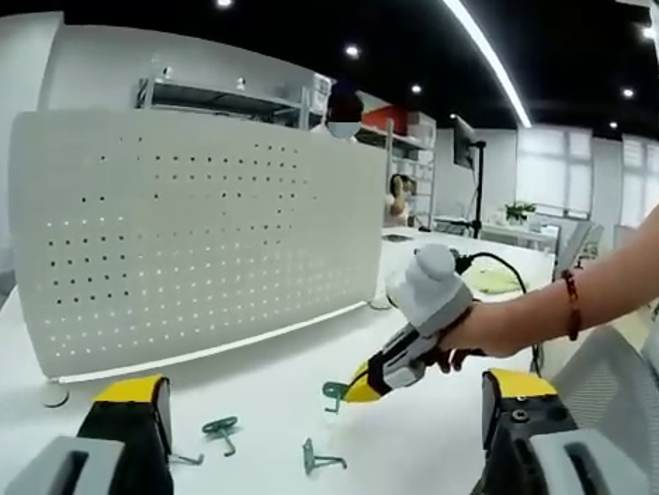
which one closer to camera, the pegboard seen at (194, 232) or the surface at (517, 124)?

The pegboard seen at (194, 232).

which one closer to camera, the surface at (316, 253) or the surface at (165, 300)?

The surface at (165, 300).

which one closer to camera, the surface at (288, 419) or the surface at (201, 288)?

The surface at (288, 419).

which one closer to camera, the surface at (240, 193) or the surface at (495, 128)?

The surface at (240, 193).

